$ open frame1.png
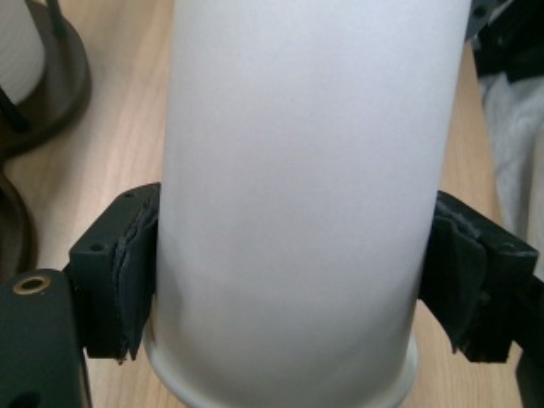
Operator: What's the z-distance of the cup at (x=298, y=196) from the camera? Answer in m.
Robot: approximately 0.058 metres
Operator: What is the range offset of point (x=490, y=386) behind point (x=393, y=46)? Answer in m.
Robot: approximately 0.142 metres
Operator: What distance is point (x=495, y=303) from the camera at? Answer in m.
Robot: approximately 0.068 metres
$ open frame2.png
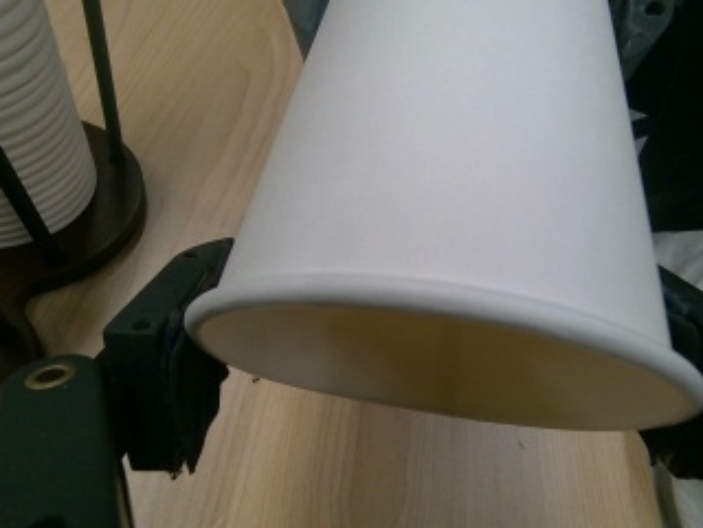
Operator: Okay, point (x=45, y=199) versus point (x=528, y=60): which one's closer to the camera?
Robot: point (x=528, y=60)
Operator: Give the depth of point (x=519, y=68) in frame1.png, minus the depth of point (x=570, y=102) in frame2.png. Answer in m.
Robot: 0.223 metres
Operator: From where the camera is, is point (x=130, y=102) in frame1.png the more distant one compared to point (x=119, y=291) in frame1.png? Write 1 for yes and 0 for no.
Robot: 1
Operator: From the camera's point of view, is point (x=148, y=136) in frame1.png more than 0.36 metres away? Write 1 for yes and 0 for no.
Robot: 0
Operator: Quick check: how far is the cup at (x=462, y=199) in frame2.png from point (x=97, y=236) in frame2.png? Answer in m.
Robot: approximately 0.207 metres
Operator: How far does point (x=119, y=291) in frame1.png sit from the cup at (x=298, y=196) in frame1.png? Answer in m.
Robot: approximately 0.037 metres
